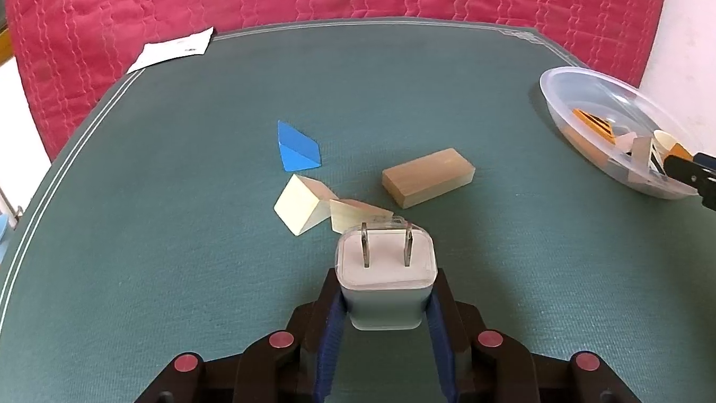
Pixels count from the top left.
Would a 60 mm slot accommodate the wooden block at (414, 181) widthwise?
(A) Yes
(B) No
(A)
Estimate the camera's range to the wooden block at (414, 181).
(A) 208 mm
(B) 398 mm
(A)
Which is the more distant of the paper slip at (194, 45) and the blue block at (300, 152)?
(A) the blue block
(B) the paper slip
(B)
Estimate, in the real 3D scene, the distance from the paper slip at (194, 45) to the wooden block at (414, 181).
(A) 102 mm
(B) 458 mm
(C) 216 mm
(B)
